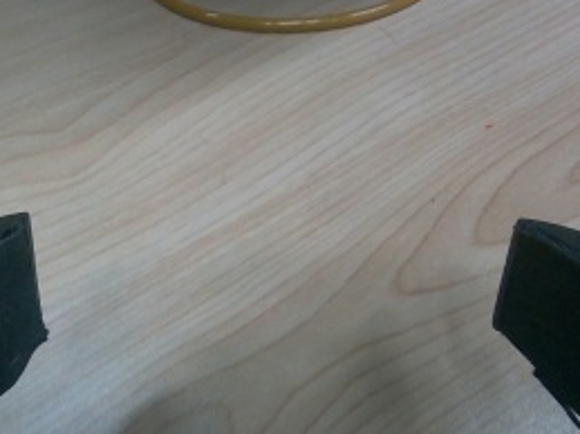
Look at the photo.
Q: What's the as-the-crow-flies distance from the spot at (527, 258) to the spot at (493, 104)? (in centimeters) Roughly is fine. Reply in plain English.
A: About 10 cm.
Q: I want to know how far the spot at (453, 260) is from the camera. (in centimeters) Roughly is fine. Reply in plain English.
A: It's about 13 cm away.
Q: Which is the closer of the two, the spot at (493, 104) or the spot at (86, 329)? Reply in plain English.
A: The spot at (86, 329), by the look of it.
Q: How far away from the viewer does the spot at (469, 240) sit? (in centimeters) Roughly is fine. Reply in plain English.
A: Somewhere near 14 cm.
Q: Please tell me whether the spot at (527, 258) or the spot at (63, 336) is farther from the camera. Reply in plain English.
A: The more distant is the spot at (63, 336).
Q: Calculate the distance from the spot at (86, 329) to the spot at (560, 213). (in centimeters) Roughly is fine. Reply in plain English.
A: About 13 cm apart.
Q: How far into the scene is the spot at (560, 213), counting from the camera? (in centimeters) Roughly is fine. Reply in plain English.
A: 15 cm, roughly.
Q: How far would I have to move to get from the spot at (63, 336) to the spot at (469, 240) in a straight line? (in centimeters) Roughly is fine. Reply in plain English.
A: About 11 cm, straight-line.
